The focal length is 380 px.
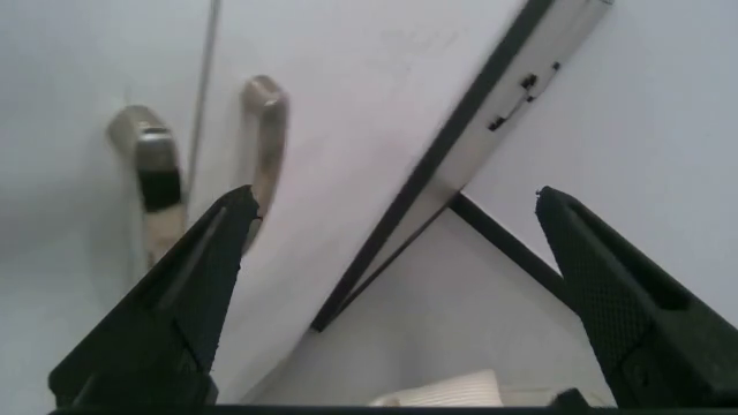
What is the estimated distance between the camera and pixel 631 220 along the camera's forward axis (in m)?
0.894

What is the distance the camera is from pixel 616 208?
2.966ft
